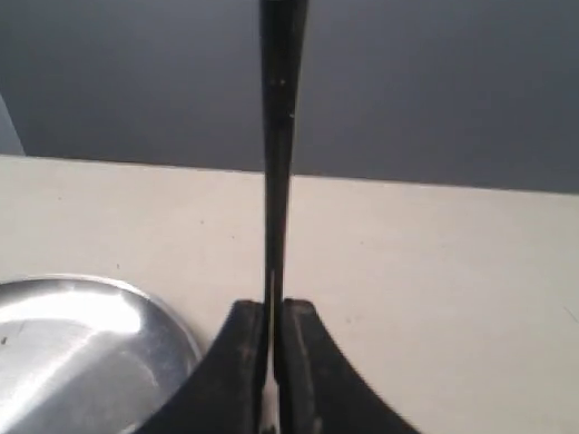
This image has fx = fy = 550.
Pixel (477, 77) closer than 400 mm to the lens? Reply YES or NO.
NO
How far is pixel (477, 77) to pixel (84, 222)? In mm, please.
approx. 485 mm
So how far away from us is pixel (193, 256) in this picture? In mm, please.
approx. 402 mm
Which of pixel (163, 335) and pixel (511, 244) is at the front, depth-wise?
pixel (163, 335)
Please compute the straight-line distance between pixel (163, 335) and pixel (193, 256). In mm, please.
approx. 89 mm
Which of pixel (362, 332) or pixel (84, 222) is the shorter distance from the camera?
pixel (362, 332)
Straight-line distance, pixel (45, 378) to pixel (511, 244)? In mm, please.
approx. 304 mm
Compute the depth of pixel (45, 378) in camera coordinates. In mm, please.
approx. 311 mm
